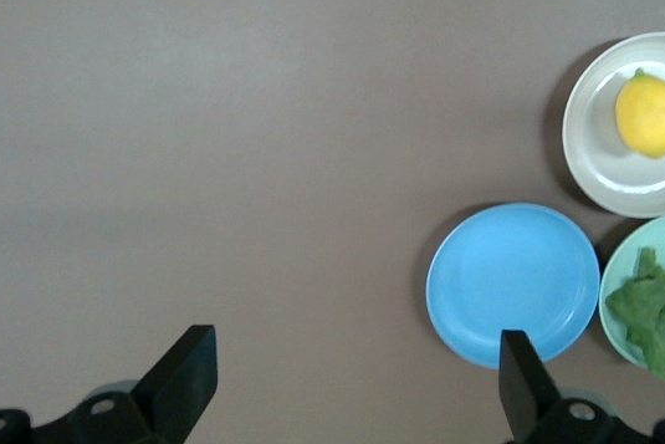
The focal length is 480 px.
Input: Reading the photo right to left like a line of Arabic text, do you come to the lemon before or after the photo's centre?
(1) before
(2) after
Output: (1) before
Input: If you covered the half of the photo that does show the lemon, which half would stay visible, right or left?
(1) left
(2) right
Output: (1) left
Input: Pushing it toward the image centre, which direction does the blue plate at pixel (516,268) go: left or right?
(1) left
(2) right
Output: (1) left
